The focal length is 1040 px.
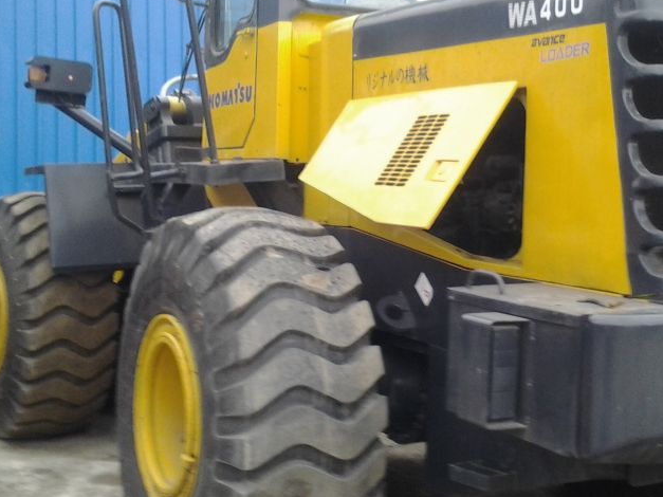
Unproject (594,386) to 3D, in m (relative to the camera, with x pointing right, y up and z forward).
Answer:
(0.66, -0.34, 2.59)

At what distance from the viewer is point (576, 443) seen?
2.64 meters

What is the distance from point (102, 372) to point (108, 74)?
502 cm

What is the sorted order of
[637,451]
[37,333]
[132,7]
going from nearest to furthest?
[637,451]
[37,333]
[132,7]

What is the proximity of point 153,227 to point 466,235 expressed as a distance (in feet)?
6.21

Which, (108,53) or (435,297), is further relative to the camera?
(108,53)

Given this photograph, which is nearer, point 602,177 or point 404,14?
point 602,177

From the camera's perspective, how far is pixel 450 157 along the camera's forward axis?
3260 millimetres

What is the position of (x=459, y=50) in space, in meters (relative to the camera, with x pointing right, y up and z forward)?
(0.45, 0.70, 3.64)

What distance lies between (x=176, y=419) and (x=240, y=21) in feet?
5.97

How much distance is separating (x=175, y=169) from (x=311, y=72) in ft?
2.83

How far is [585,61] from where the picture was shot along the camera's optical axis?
309cm

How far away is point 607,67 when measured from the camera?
3014 millimetres

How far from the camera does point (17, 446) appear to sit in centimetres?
582

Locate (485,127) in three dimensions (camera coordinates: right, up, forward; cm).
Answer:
(49, 38, 326)

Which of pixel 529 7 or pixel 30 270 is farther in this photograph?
pixel 30 270

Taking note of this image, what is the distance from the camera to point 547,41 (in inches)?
128

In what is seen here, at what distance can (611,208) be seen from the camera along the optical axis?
301 centimetres

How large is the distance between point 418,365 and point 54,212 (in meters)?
2.39

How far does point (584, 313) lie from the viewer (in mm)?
2648

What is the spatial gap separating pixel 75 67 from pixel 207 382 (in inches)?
132

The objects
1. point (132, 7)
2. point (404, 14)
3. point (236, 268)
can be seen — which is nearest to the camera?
point (236, 268)

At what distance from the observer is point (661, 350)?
2.61 m
